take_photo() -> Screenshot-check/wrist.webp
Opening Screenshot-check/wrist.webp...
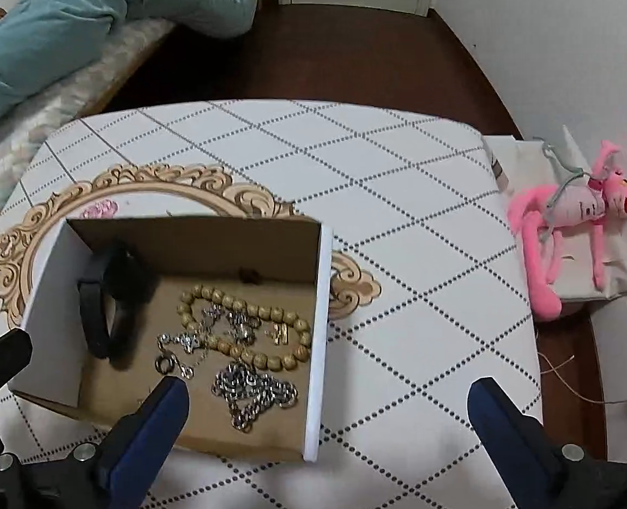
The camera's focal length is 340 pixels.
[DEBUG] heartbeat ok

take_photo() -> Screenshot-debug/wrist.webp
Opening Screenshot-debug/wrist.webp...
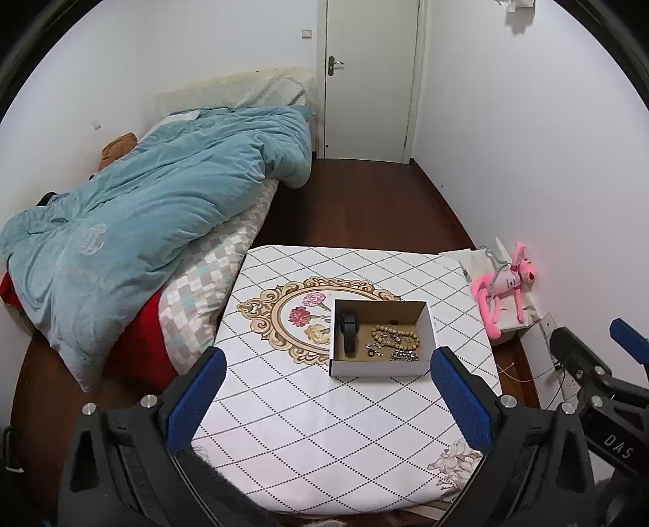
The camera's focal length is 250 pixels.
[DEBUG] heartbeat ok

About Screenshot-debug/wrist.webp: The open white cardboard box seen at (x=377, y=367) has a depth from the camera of 37.6 cm.
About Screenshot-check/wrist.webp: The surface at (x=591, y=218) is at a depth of 52.6 cm.
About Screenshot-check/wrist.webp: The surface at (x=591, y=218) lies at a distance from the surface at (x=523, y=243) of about 19.9 cm.
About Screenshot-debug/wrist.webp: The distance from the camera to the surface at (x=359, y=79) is 167.5 cm.
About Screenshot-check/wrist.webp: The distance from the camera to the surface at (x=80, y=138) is 33.5 cm.
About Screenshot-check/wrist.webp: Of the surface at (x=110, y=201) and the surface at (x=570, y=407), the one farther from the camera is the surface at (x=570, y=407).
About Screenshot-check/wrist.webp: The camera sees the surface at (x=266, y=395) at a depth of 19.4 cm.
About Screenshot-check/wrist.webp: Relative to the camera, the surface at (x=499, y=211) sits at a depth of 28.0 cm.
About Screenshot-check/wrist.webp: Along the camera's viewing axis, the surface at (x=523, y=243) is 54.7 cm out.
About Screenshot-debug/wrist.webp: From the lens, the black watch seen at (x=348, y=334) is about 42.3 cm away.
